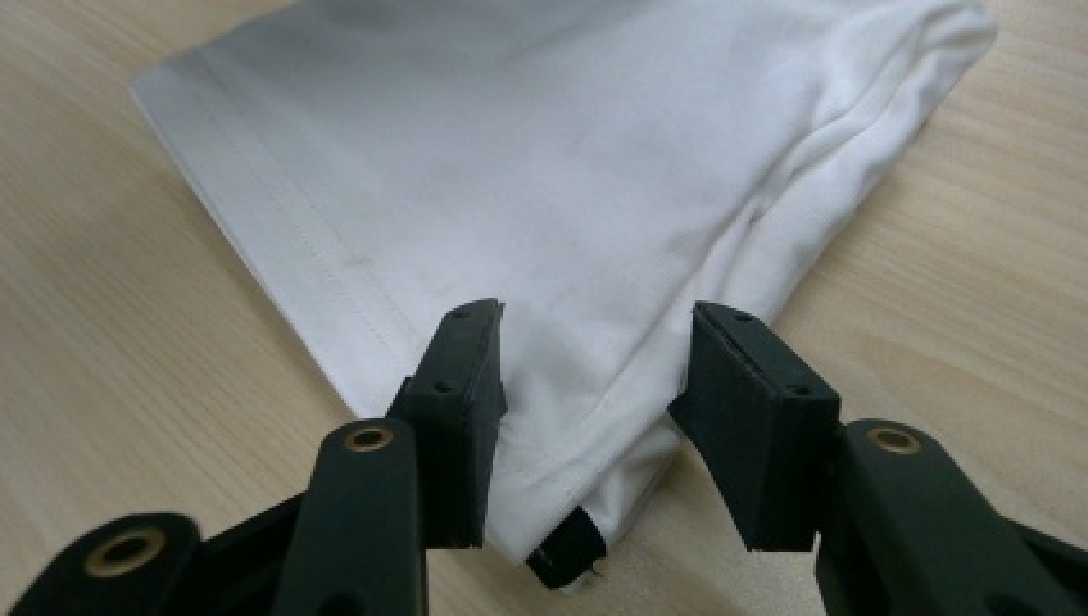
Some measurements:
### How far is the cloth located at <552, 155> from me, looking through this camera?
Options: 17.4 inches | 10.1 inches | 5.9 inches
5.9 inches

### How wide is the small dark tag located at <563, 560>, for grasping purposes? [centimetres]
1.3 centimetres.

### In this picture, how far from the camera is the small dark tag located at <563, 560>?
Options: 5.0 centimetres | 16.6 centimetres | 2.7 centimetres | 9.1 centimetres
9.1 centimetres

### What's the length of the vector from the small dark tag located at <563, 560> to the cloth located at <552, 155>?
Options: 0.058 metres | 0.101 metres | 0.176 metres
0.101 metres

